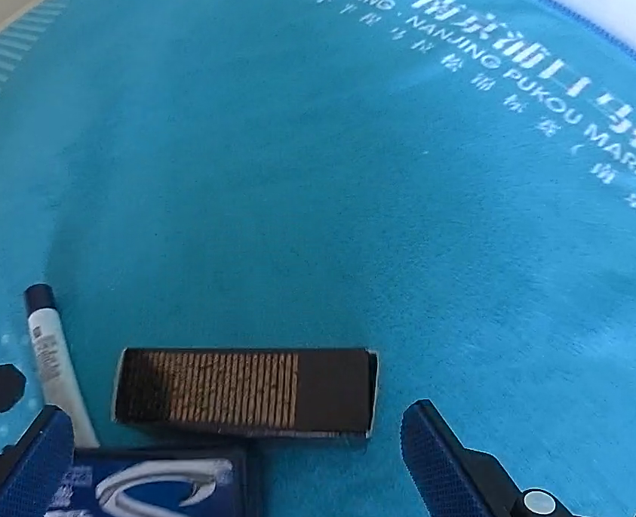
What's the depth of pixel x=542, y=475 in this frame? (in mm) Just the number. 124
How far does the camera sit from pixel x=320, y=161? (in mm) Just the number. 193
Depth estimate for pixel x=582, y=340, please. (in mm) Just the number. 144
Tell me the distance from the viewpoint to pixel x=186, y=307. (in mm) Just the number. 168
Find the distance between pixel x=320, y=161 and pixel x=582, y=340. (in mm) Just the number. 125
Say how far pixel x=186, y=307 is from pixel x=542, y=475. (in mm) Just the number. 139
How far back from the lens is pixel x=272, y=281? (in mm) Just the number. 169
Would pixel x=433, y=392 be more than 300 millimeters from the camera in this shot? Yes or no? no
